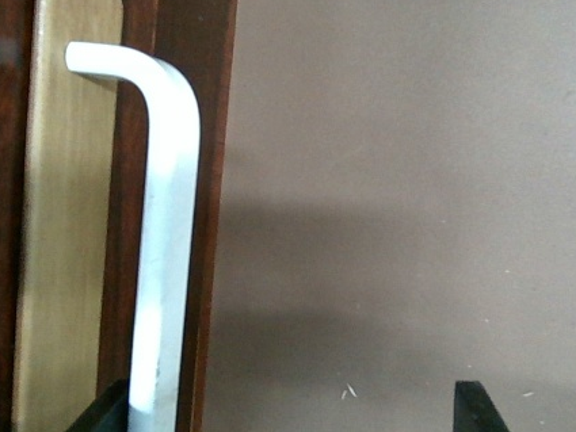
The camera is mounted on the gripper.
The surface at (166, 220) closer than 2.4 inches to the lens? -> no
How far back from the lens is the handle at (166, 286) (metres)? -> About 0.132 metres.
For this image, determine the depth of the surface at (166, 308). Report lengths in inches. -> 5.2 inches from the camera.
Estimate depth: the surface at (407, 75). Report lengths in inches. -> Roughly 10.0 inches.
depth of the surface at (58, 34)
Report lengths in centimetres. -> 14.1 centimetres, roughly.
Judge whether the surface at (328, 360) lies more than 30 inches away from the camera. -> no
